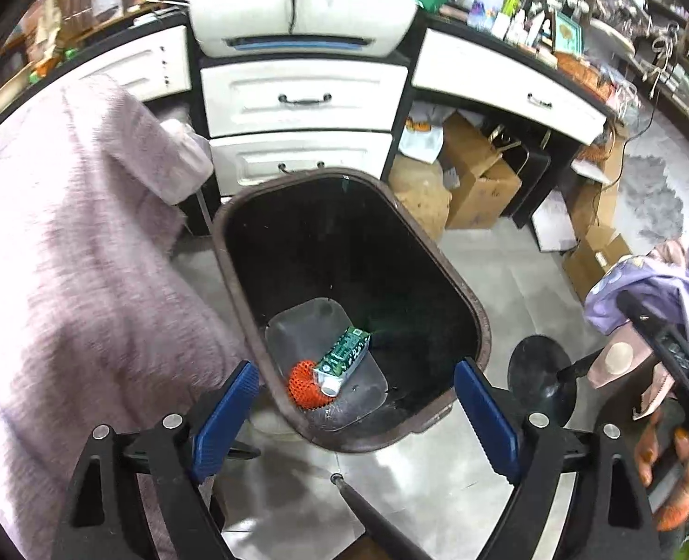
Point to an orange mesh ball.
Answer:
[302,387]

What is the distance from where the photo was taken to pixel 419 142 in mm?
810

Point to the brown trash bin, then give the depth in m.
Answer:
(479, 318), 0.250 m

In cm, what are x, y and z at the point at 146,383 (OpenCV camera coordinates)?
(-9.6, 4.9, 10.6)

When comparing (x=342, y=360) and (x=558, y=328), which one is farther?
(x=558, y=328)

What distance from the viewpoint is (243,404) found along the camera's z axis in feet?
0.310

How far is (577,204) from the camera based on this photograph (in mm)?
1092

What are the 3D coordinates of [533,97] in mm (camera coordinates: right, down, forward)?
(502, -499, 524)

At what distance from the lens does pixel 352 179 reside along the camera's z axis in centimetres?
34.3

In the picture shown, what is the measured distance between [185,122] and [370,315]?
0.567 m

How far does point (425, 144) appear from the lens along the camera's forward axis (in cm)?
81.3

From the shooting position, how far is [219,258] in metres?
0.248

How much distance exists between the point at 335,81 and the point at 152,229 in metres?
0.490

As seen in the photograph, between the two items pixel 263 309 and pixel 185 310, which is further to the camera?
pixel 263 309

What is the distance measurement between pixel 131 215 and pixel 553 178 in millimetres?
1289

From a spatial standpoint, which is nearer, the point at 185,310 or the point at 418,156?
the point at 185,310

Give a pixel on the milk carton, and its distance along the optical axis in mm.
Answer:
(343, 360), 486 mm

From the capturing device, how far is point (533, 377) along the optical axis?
74.8cm

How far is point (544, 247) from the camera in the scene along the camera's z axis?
3.546 ft

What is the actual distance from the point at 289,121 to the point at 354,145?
16.5 centimetres
